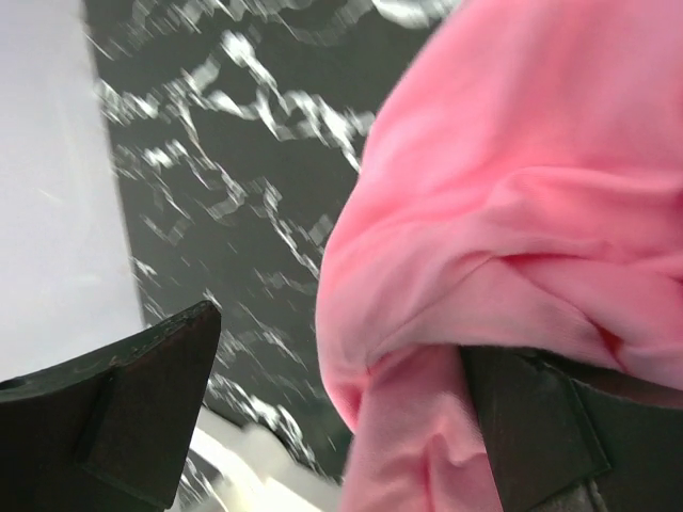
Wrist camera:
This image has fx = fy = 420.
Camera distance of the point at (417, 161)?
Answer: about 122 mm
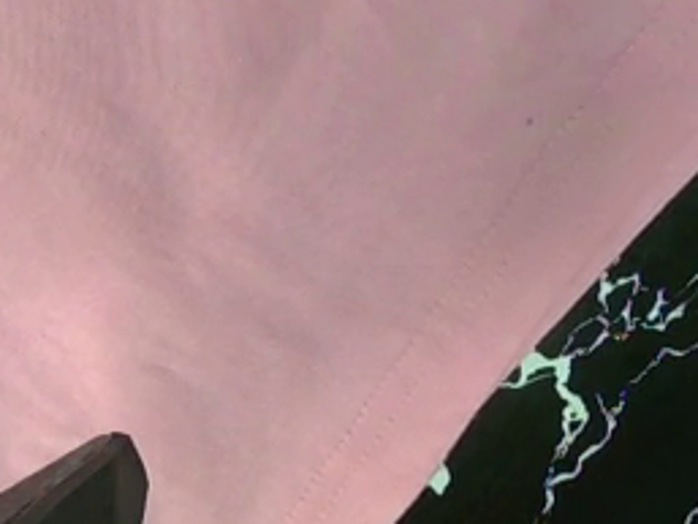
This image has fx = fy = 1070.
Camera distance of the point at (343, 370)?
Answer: about 210 mm
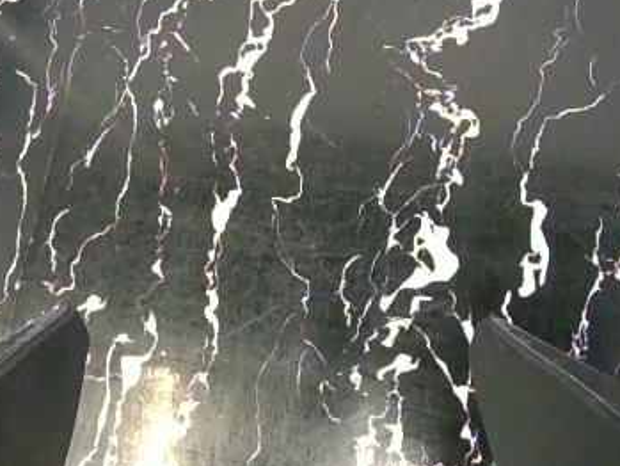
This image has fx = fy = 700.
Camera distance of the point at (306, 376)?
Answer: about 388 mm
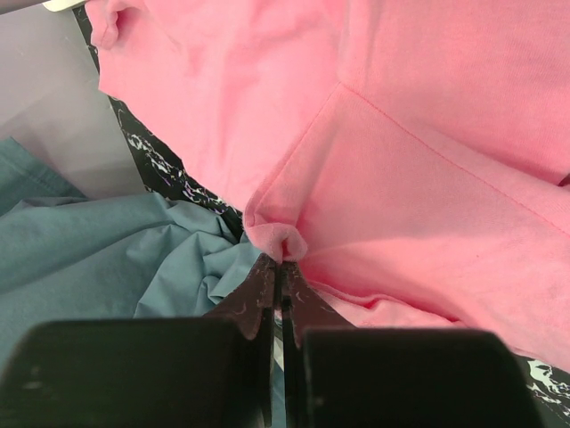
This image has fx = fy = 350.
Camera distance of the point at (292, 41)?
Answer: about 222 mm
